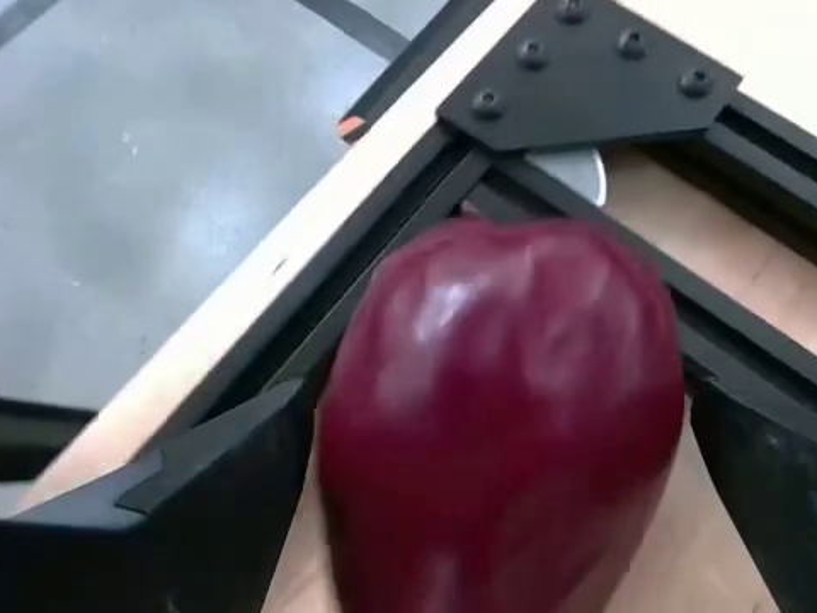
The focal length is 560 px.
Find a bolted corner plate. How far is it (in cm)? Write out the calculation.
Position in the image: (591, 77)
Edge pixels: (464, 80), (715, 61)
Span in the image = √((715 - 464)² + (80 - 61)²) = 252 px
Actual span ≈ 7.7 cm
Distance = focal length · actual span / span in the image = 560 · 7.7 / 252 = 17.1 cm
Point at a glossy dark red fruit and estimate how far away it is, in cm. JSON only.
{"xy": [502, 409], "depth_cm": 9.0}
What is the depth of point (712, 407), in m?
0.101
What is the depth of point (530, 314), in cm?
9.4
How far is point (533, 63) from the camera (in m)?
0.165
